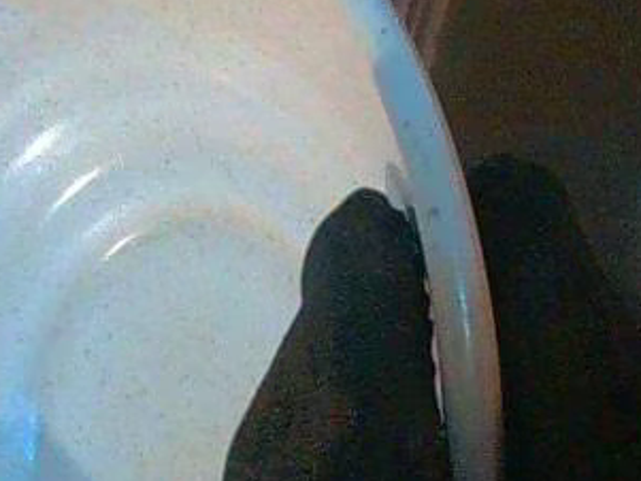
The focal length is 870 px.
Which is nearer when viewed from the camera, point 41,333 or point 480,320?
point 480,320

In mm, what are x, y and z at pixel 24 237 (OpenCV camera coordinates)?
(-56, -1, 167)

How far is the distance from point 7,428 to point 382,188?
105 millimetres

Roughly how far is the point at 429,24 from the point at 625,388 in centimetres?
40.3

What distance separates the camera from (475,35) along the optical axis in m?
0.443

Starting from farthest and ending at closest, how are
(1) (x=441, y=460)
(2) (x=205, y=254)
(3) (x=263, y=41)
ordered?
1. (2) (x=205, y=254)
2. (3) (x=263, y=41)
3. (1) (x=441, y=460)

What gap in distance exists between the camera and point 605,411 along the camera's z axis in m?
0.063

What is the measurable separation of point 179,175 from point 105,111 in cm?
1.9

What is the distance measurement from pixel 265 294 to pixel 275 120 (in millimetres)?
28

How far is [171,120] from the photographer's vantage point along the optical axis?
0.145 metres

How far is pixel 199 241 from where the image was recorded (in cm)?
14.7

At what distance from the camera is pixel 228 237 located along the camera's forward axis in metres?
0.142

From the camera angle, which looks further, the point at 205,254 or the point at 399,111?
the point at 205,254

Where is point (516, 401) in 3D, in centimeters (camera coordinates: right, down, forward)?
(1.5, 1.2, 6.7)

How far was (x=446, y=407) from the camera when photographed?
68mm

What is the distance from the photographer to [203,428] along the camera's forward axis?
0.143 m

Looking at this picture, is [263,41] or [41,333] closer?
[263,41]

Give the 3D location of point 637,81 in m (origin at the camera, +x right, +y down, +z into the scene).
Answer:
(0.172, -0.086, 0.451)

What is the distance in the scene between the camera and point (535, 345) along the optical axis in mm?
68

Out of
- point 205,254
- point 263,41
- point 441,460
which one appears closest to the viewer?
point 441,460

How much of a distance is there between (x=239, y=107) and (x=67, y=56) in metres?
0.040

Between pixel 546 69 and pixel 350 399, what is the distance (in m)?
0.412

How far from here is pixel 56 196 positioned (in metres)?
0.163
